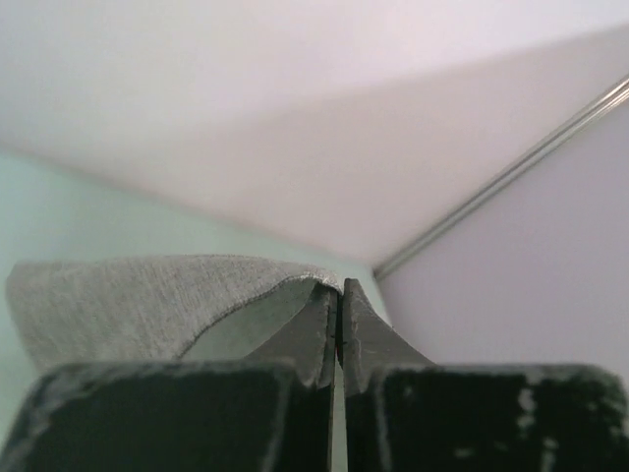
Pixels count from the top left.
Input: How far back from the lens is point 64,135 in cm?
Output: Roughly 63.3 cm.
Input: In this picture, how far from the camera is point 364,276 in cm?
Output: Roughly 111.4 cm.
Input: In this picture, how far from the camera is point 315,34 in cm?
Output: Roughly 60.4 cm.
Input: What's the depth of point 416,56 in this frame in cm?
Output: Roughly 66.8 cm.
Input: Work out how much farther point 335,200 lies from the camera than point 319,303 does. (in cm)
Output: Roughly 76.7 cm.
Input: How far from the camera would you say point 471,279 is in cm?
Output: Roughly 97.3 cm.
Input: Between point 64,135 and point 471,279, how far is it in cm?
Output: Roughly 84.3 cm.
